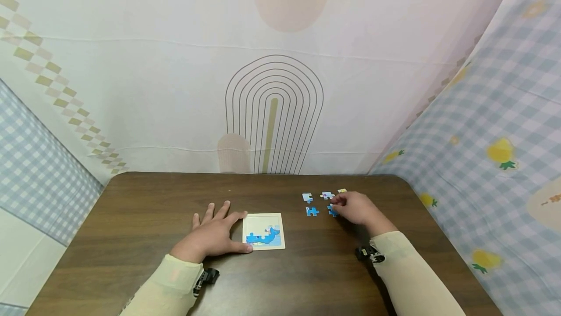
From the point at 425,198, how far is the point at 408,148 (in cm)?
20.2

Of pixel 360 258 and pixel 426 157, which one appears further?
pixel 426 157

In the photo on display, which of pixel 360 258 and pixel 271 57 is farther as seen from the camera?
pixel 360 258

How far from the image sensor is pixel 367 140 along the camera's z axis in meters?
0.65

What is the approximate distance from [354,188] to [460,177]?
29.4 centimetres

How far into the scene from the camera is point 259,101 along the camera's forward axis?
20.22 inches

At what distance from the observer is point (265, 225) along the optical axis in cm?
57.8

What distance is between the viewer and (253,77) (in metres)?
0.47

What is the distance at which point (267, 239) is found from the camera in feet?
1.81

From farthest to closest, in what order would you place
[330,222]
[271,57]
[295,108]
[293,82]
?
[330,222]
[295,108]
[293,82]
[271,57]

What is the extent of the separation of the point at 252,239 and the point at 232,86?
1.381ft

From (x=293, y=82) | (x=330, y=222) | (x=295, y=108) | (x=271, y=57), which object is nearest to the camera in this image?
(x=271, y=57)

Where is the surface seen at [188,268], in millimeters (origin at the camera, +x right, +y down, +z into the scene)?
(-166, 225, 385)

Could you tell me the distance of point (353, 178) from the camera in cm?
78.2

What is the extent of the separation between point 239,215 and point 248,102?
324mm

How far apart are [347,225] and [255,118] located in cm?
42.9

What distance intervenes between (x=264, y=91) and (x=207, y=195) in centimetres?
37.6

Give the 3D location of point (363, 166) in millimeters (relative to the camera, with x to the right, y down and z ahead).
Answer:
(309, 32, 761)

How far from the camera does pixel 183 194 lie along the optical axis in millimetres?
621

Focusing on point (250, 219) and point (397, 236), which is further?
point (250, 219)

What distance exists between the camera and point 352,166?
0.75 m

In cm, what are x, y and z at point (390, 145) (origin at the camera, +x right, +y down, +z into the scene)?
(36.4, -4.5, 68.4)

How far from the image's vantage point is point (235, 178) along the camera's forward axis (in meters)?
0.70
